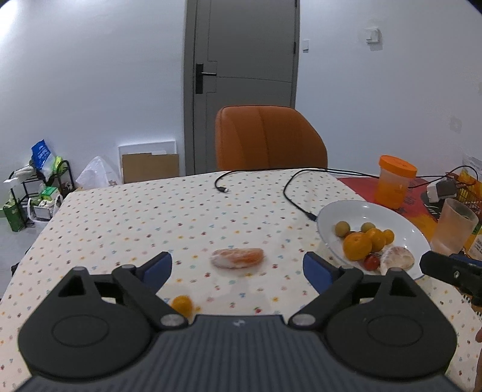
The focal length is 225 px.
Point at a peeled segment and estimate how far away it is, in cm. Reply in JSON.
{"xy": [237, 258], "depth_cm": 27.9}
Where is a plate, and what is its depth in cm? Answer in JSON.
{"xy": [366, 211], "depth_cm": 37.2}
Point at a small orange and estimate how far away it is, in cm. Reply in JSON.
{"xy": [181, 304], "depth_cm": 21.1}
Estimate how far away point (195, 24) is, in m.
1.22
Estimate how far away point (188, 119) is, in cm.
156.2
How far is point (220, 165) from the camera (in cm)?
58.8
